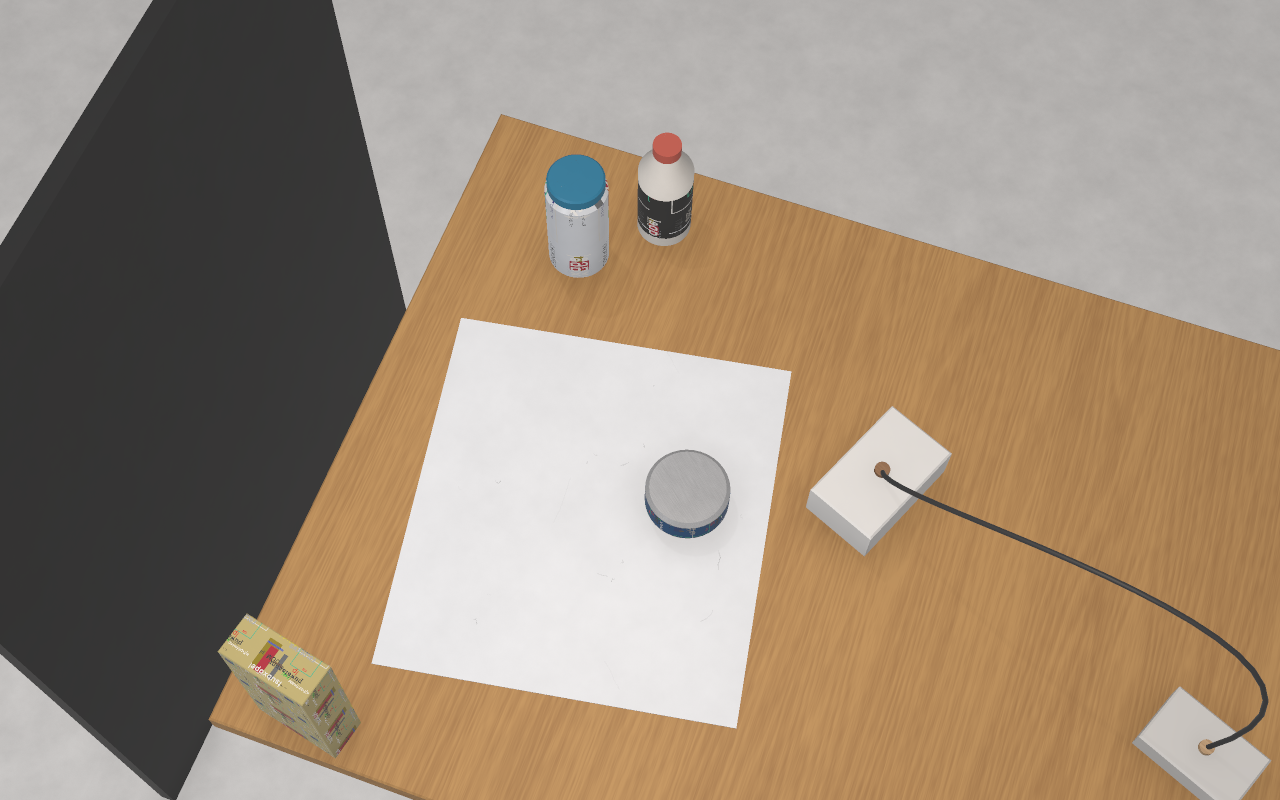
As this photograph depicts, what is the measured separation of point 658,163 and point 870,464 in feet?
1.232

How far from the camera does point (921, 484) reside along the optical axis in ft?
5.285

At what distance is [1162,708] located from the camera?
1537 mm

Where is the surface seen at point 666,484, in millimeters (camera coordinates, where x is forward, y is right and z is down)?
(1621, 26, 84)

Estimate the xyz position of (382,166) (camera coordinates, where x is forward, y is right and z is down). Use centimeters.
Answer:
(256.6, -40.5, -36.7)

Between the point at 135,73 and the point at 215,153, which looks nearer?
the point at 135,73

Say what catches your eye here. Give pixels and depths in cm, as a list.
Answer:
- jar [577, 215]: 164.9 cm
- can [687, 493]: 161.7 cm

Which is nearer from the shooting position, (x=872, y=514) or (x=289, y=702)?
(x=289, y=702)

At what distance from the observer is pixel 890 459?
1621mm

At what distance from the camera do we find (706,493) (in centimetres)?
161.7

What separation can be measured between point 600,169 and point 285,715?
614 millimetres

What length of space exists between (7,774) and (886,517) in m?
1.258

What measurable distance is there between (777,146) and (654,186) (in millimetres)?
941

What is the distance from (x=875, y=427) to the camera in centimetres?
163.7

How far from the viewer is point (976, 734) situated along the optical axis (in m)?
1.550

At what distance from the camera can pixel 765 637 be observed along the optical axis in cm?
159.0

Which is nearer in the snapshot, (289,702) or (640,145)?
(289,702)

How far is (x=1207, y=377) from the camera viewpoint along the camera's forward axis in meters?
1.720
